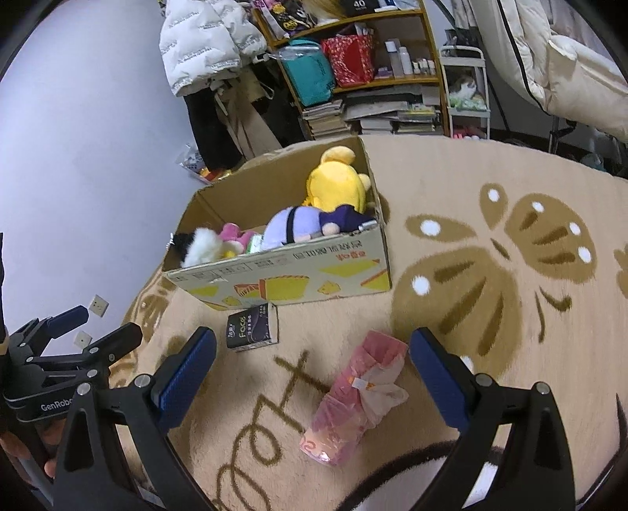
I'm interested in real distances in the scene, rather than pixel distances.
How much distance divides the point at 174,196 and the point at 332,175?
1196mm

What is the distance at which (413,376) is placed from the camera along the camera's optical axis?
0.20m

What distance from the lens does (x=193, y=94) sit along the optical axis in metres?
0.82

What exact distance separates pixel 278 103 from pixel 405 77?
0.65 metres

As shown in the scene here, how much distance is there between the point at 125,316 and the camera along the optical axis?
1.373 ft

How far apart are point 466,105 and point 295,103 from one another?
793 millimetres

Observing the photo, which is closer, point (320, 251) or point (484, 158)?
point (320, 251)

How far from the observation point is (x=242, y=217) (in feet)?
1.20

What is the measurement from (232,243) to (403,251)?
8.89 inches

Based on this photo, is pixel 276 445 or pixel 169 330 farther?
pixel 169 330

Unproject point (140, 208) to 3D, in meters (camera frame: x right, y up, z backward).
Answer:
(-0.865, 0.259, -0.968)

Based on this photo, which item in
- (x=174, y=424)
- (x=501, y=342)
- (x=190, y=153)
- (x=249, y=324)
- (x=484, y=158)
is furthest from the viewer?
(x=190, y=153)

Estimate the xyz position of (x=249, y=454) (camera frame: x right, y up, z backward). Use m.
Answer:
(-0.067, -0.204, -0.188)

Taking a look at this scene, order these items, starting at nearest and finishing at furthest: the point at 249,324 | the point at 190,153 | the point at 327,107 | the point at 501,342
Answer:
1. the point at 501,342
2. the point at 249,324
3. the point at 327,107
4. the point at 190,153

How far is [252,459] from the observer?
0.18m

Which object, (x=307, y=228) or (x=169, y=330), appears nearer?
(x=307, y=228)

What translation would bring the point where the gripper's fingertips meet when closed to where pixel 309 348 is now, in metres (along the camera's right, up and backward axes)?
(-0.006, -0.058, -0.120)

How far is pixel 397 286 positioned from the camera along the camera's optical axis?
0.26 m

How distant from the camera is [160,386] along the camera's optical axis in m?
0.06

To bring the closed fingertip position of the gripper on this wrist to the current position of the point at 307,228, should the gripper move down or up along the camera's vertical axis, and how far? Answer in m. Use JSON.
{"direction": "up", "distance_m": 0.063}

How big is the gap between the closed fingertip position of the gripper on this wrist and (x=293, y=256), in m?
0.08

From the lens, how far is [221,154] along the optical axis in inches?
41.43

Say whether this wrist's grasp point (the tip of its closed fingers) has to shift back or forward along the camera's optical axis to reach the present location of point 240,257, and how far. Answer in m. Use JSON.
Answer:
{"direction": "forward", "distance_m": 0.074}

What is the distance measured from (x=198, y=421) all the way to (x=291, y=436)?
0.409 feet

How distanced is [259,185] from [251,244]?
3.83 inches

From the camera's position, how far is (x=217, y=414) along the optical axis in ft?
0.74

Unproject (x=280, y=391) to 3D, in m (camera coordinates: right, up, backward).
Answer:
(-0.035, -0.138, -0.228)
